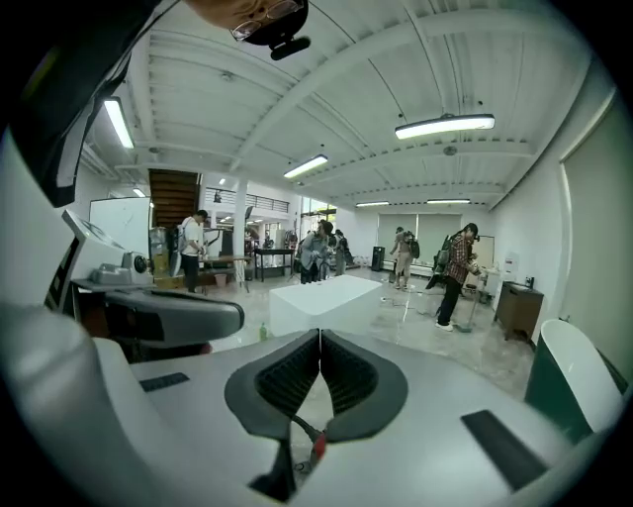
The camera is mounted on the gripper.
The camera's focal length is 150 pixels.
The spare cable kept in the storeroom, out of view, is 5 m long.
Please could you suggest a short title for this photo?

Gripper's View of a Busy Workspace

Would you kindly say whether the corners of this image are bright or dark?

They're dark.

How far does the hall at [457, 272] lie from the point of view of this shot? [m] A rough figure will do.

1.5 metres

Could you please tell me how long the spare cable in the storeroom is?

The spare cable is 5 m long.

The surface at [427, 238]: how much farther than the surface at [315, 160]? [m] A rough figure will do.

2.2 metres

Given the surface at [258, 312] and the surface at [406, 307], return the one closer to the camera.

the surface at [258, 312]

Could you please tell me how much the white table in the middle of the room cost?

Can't tell from the photo.

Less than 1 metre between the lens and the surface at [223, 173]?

nope

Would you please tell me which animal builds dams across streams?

The beaver.

